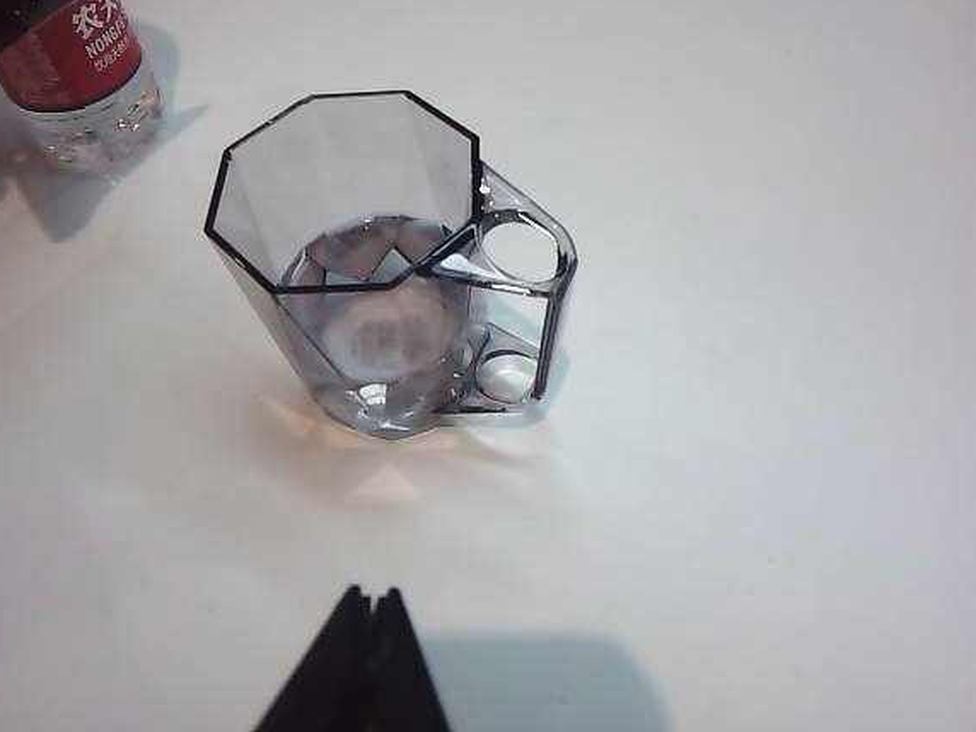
**The mug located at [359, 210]: how far in front of the fingers, along the direction the hand points? [cm] Round it. Return JSON.**
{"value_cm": 19}

**What is the separation between the fingertips and the bottle? [cm] Round it. Return JSON.**
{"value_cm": 31}

**How far do the fingertips need to slide left or right to match up with the mug? [cm] Round it. Return JSON. Positive means right.**
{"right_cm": -3}

